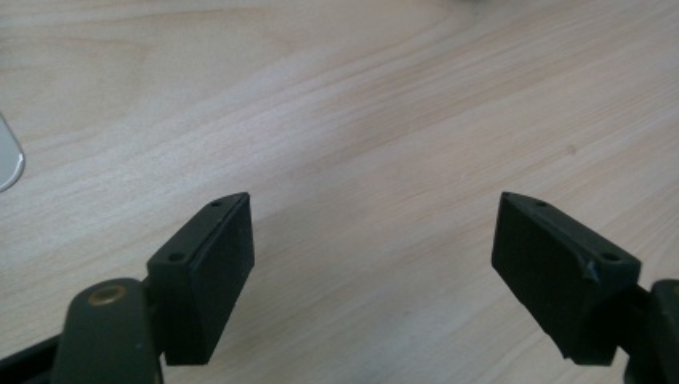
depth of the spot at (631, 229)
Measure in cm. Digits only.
18

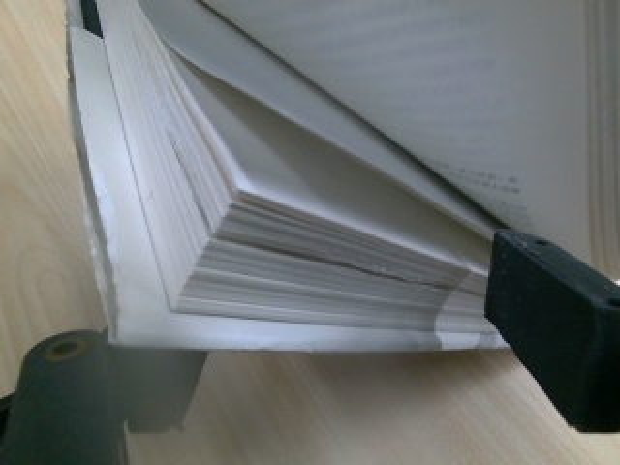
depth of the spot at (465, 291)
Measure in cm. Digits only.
12

